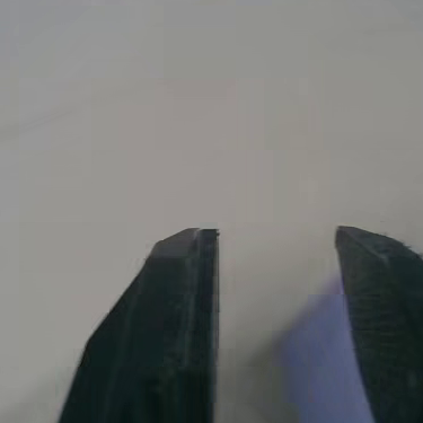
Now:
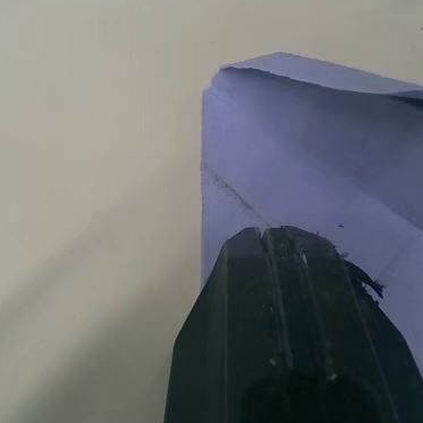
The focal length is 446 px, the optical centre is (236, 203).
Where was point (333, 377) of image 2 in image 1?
on the gripper
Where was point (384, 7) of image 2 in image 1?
out of view
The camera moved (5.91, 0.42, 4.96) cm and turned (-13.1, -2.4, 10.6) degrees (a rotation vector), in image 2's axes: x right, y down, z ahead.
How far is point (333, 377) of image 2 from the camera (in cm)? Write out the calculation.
In image 1: it moves with the camera, so can't triangulate
Depth ~ 5.7 cm
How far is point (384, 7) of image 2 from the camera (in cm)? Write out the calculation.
In image 1: out of view, so can't triangulate
Depth ~ 17.0 cm
